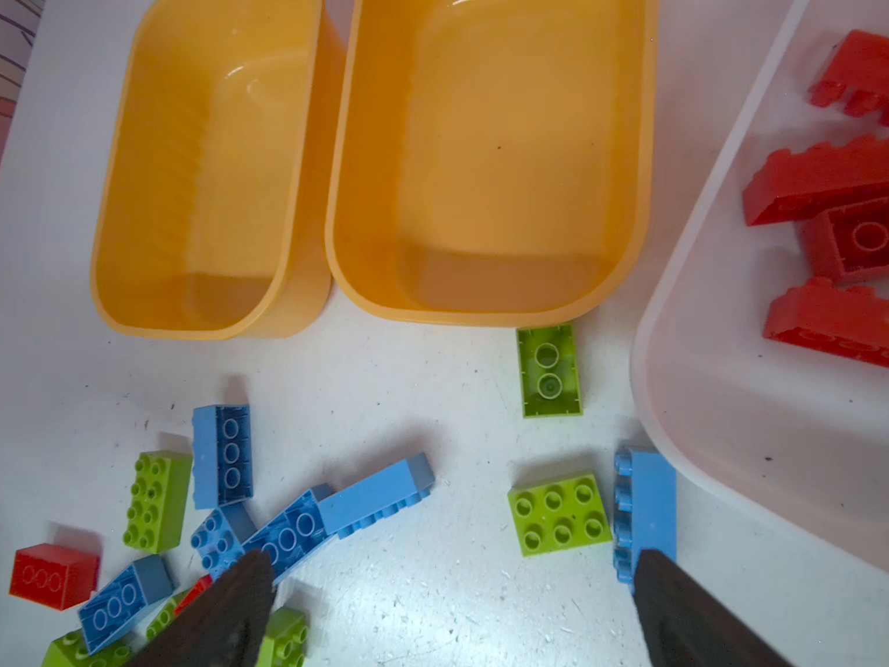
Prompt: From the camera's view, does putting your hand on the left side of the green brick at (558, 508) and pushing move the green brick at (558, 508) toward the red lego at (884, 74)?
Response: yes

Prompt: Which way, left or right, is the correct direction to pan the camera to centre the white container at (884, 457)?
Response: right

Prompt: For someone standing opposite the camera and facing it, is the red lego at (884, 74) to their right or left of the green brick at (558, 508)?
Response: left

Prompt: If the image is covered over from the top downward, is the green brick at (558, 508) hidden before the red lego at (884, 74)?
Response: no

